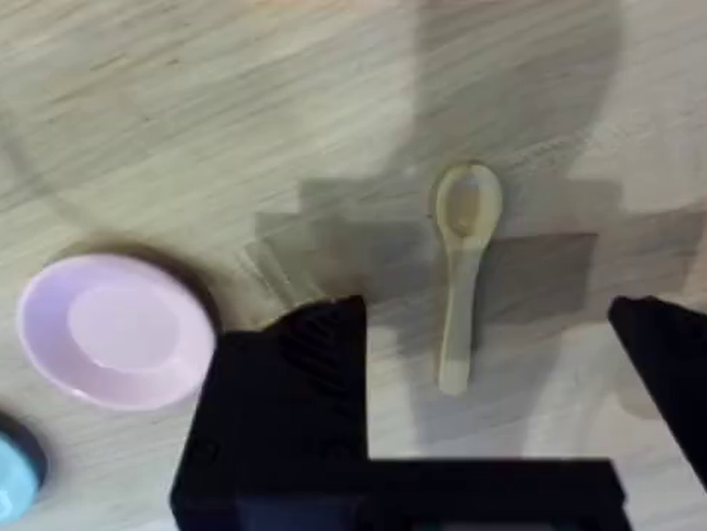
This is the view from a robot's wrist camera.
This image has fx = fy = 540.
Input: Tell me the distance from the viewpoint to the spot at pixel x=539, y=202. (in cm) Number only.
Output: 21.0
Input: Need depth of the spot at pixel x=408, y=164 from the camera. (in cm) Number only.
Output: 20.2
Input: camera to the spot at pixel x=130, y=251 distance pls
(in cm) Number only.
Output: 21.9
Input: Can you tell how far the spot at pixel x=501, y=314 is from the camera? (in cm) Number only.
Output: 23.5
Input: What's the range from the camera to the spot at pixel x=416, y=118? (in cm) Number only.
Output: 19.4
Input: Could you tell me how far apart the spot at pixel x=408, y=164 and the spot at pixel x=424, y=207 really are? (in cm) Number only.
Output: 1.9
